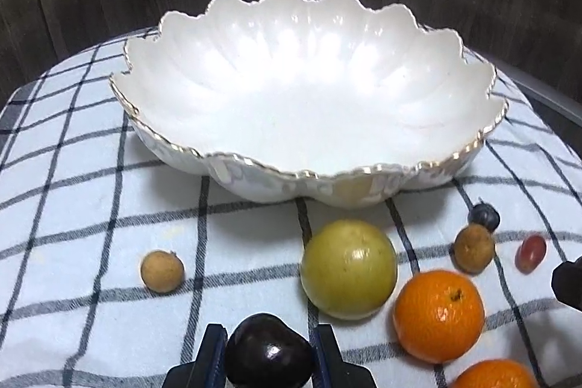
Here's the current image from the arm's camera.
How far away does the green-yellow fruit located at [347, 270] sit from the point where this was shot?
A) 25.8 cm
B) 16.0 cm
B) 16.0 cm
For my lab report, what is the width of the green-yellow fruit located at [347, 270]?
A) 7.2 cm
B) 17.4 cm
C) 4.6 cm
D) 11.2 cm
C) 4.6 cm
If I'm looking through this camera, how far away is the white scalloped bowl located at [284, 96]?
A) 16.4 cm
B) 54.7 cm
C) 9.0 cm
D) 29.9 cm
D) 29.9 cm
